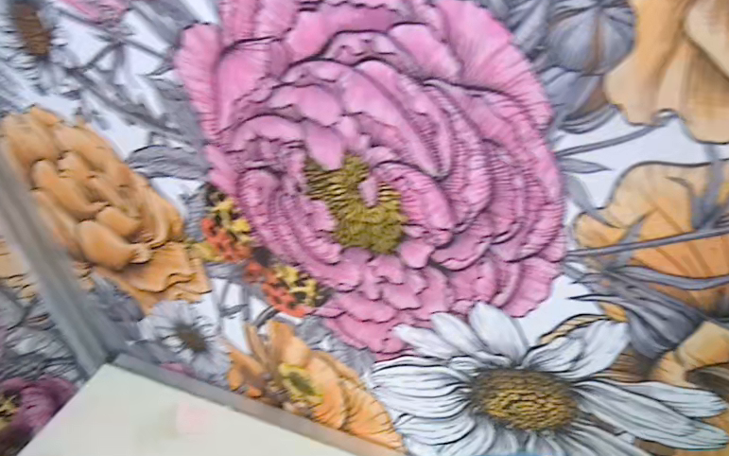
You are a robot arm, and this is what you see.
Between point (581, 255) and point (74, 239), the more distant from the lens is point (74, 239).
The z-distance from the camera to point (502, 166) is 17.9 inches.
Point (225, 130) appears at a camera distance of 22.7 inches.
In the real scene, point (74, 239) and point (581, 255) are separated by 25.0 inches, point to point.
